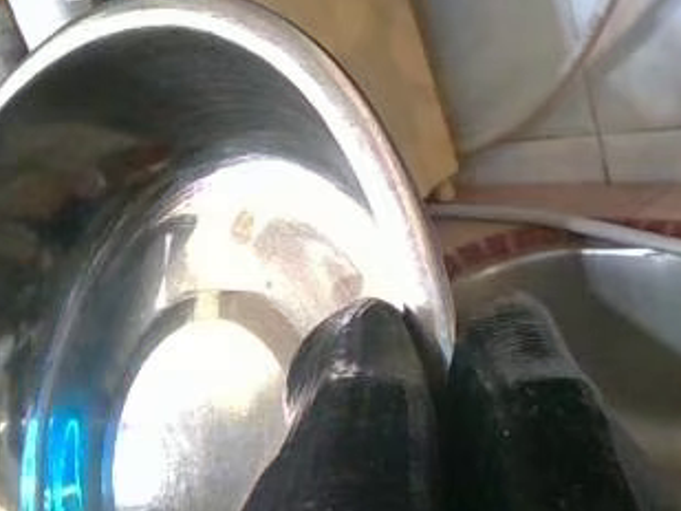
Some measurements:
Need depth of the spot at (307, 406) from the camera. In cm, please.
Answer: I'd say 8 cm.
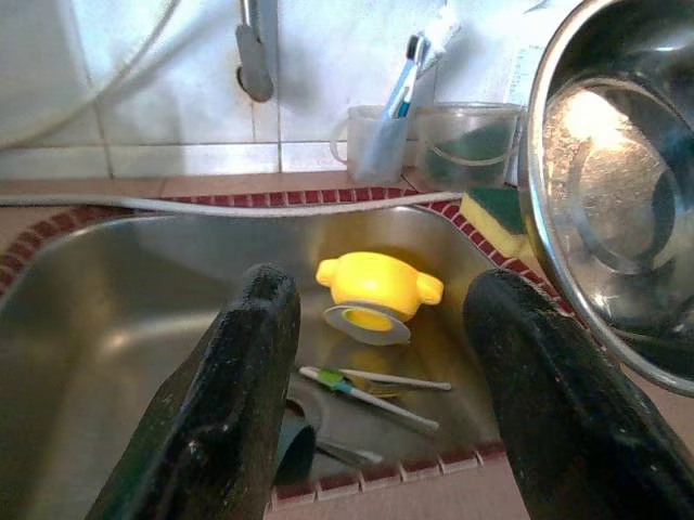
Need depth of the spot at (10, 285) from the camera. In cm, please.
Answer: I'd say 32 cm.
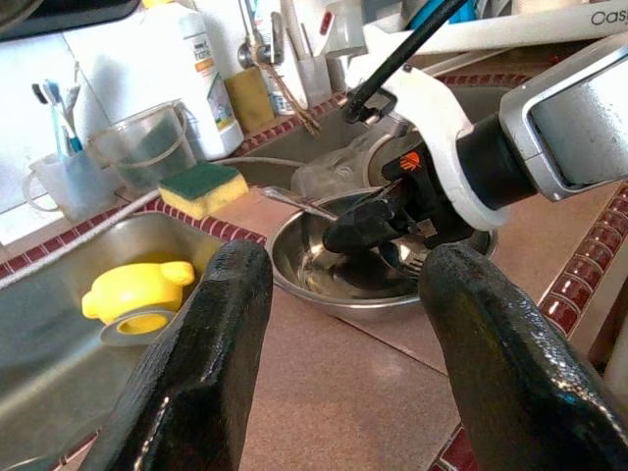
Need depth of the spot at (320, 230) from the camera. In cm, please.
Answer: I'd say 30 cm.
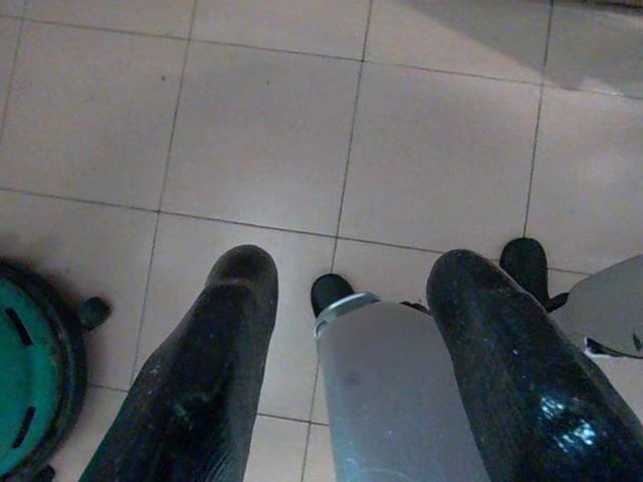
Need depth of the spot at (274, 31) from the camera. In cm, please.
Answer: I'd say 64 cm.
